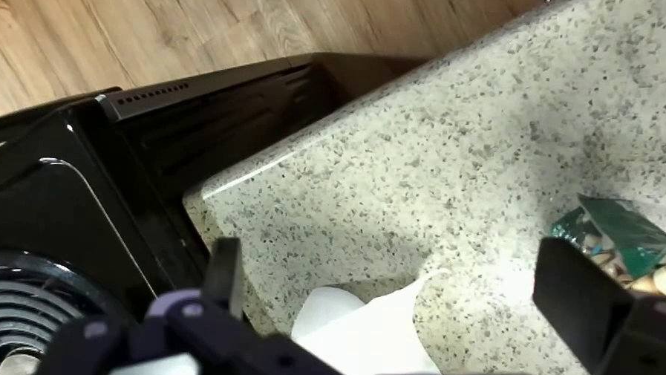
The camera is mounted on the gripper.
Please give distance of the counter near (481, 139) from the spot at pixel (194, 318). Roughly is fine.

308 mm.

Depth reading at the green bag near (650, 259)? Roughly is fine.

280 mm.

Does the stove near (12, 217) lie beyond 520 mm of the camera?

No.

How much farther away does the spot at pixel (95, 71) sit than the counter near (481, 139)? Roughly is fine.

948 mm.

